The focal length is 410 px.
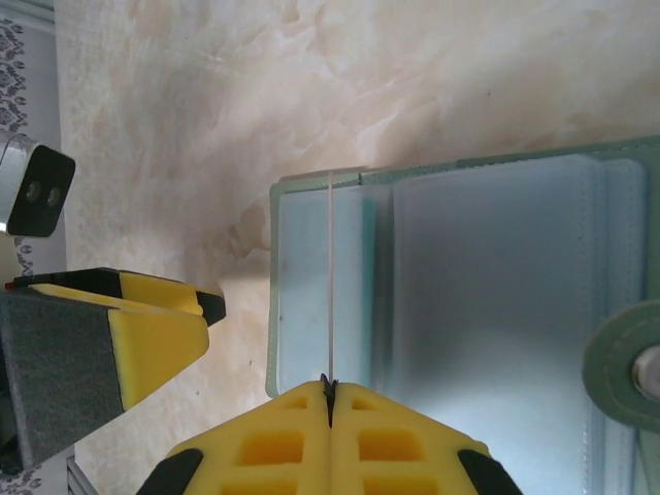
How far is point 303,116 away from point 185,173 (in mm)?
132

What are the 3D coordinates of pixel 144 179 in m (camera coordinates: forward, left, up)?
(0.344, 0.158, 0.061)

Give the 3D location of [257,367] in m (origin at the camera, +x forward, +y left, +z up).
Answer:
(0.222, 0.040, -0.063)

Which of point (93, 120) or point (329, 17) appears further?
point (93, 120)

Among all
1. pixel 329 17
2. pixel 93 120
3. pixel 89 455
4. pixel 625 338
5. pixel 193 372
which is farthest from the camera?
pixel 89 455

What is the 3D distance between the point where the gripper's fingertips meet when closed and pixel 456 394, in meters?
0.052

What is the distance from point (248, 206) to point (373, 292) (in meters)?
0.104

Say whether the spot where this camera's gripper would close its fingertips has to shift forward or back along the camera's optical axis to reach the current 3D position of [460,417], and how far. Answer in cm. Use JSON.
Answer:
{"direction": "forward", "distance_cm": 3.3}

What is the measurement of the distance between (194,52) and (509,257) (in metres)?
0.249

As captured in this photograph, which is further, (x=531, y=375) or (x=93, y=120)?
(x=93, y=120)

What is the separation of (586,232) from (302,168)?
122 mm

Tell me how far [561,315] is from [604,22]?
7.4cm

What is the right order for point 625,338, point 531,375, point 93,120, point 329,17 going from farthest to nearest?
1. point 93,120
2. point 329,17
3. point 531,375
4. point 625,338

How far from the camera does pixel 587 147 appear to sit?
4.06 inches

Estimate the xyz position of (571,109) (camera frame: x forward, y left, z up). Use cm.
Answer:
(10.6, -6.4, 3.7)

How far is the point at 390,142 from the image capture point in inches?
5.92

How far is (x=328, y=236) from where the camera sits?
163 mm

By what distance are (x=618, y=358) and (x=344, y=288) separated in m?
0.100

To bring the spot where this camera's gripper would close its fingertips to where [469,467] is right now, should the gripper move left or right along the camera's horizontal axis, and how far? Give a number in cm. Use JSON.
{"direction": "right", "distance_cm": 2.0}

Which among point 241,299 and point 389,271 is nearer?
point 389,271

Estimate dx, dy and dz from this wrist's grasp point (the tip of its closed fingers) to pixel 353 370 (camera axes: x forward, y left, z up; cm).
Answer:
(6.2, -0.8, -1.0)

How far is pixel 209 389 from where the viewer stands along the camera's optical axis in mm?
264

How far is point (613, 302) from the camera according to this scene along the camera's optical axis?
0.320 ft

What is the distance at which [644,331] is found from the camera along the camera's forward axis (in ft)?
0.215

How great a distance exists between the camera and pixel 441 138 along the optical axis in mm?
134

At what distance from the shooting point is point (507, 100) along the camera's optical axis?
118 mm

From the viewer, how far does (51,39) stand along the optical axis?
2.220 feet
